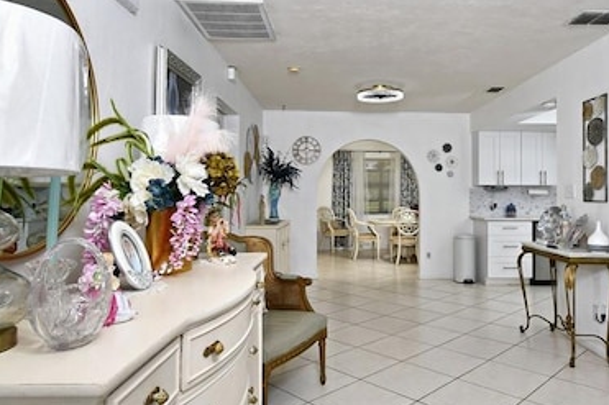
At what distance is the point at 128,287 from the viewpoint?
1377 mm

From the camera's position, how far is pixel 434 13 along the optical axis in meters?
2.67

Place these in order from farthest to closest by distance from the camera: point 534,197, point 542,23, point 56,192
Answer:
point 534,197, point 542,23, point 56,192

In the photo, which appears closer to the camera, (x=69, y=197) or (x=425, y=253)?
(x=69, y=197)

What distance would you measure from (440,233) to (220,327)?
17.5 feet

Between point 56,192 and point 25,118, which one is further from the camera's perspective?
point 56,192

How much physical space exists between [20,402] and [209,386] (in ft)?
1.87

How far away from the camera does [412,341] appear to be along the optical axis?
353 centimetres

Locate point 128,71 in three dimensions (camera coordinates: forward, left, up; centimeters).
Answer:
(203, 80, 62)

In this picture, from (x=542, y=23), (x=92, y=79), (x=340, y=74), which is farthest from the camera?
(x=340, y=74)

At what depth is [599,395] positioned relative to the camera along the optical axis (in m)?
2.46

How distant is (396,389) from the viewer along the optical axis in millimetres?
2669

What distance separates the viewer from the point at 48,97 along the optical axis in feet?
2.56

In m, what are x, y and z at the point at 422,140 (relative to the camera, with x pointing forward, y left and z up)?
(6.07, -1.80, 0.94)

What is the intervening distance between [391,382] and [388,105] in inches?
151

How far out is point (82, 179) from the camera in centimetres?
160

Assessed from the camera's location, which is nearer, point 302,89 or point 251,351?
point 251,351

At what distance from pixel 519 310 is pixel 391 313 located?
1416 mm

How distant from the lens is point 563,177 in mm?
3614

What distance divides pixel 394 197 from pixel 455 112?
3.85 metres

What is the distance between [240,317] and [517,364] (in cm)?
249

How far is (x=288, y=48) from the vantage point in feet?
11.3

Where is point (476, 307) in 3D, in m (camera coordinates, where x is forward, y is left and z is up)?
(4.53, -1.95, -1.17)
